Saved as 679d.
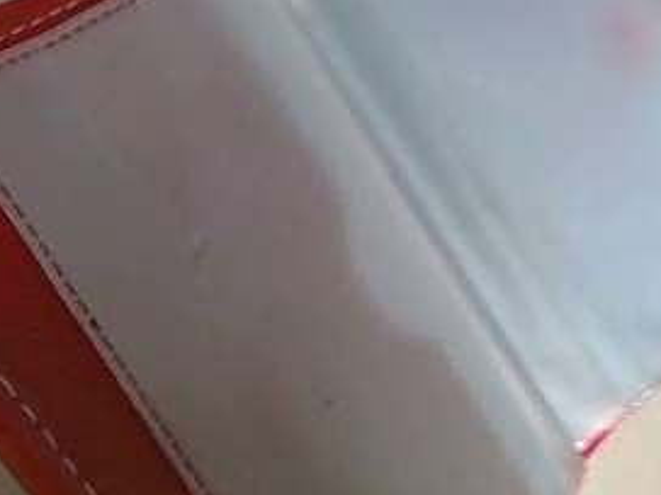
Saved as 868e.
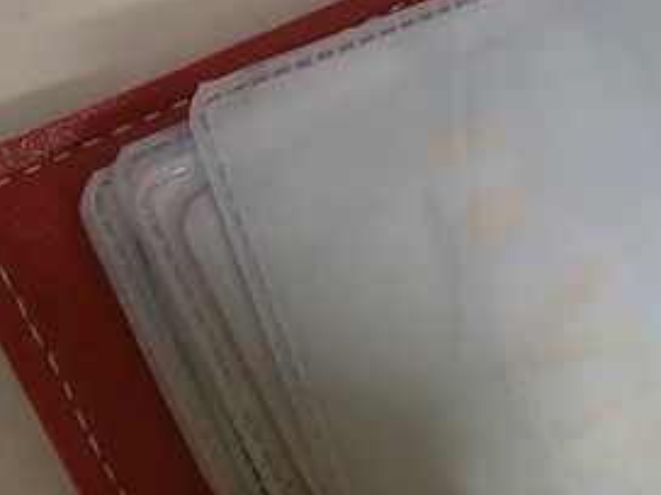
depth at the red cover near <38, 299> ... 9.1 cm
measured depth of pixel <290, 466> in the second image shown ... 9.3 cm
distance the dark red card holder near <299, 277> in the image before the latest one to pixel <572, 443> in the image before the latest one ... 6.2 cm
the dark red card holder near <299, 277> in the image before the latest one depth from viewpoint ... 11.7 cm
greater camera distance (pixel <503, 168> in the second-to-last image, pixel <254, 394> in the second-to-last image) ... Pixel <503, 168> in the second-to-last image
